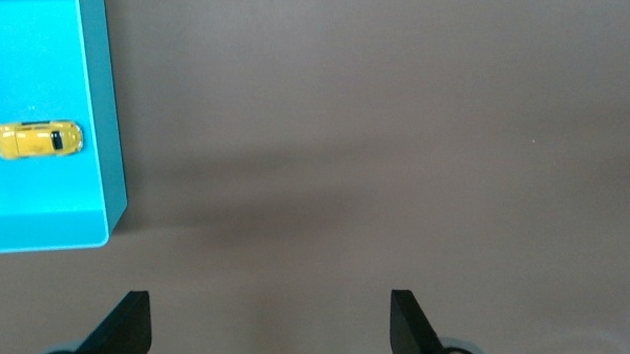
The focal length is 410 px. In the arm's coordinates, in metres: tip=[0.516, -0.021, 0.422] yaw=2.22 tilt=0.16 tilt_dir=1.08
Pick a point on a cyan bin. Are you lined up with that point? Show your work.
Cyan bin: pixel (102, 140)
Spot straight below the gripper: (269, 117)
Gap right in the picture ≈ -0.196 m
Gap up in the picture ≈ -0.004 m
Picture right, in the arm's axes = (cos(yaw), sin(yaw)) = (cos(2.22), sin(2.22)) = (-0.605, 0.797)
Picture up, in the arm's axes = (-sin(yaw), cos(yaw)) = (-0.797, -0.605)
Move = gap right × picture right + gap up × picture up = -0.196 × (-0.605, 0.797) + (-0.004) × (-0.797, -0.605) = (0.122, -0.154) m
Target = tip + move = (0.516, -0.021) + (0.122, -0.154) = (0.638, -0.175) m
Length of the move = √(0.122² + (-0.154)²) = 0.196 m
Lined up (within 0.02 m)? 0.196 ≥ 0.02, so no
